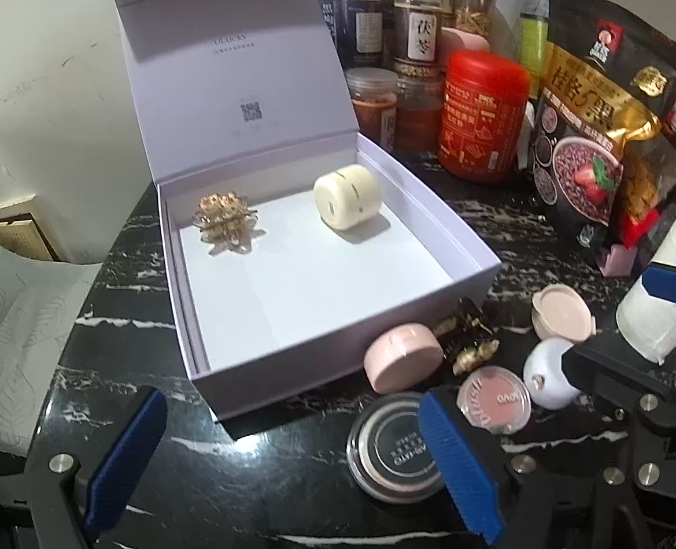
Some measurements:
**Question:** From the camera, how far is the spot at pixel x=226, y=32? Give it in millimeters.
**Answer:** Its depth is about 298 mm.

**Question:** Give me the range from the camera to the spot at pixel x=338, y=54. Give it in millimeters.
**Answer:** Approximately 344 mm.

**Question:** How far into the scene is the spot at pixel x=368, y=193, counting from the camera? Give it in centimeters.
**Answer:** 31.4 cm, roughly.

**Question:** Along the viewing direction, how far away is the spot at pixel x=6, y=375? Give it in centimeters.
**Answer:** It's roughly 45.6 cm from the lens.

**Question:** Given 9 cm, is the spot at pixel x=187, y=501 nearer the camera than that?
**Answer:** no

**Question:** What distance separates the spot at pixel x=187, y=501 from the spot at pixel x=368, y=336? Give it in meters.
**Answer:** It's about 0.157 m.

